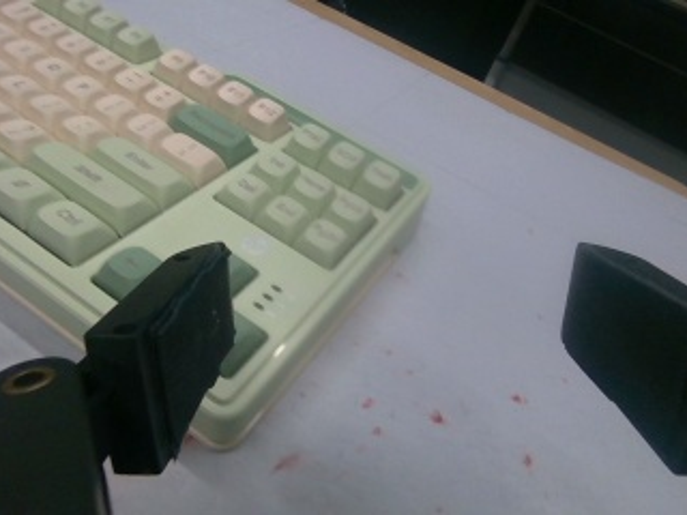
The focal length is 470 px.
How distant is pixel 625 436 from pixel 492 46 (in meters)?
1.540

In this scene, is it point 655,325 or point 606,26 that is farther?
point 606,26

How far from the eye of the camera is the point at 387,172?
0.210 m

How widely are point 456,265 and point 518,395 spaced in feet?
0.246

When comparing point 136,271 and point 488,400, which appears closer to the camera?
point 136,271

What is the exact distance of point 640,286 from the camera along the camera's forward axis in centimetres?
7.7

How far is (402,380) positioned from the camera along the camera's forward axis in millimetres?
183

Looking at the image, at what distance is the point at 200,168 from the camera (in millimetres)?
192

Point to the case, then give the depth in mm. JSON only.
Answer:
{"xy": [230, 413], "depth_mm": 136}

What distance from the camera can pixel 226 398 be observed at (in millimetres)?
137

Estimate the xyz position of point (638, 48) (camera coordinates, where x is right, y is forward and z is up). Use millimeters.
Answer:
(839, 1282, 595)

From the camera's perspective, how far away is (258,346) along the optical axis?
0.493ft

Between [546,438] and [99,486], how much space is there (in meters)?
0.177

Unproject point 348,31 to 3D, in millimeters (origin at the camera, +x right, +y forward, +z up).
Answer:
(5, 439, 214)

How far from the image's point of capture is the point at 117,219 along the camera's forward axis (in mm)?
167

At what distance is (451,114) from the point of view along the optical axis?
0.372m

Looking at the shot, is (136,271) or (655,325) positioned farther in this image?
(136,271)

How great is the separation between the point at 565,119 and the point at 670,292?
1.605m
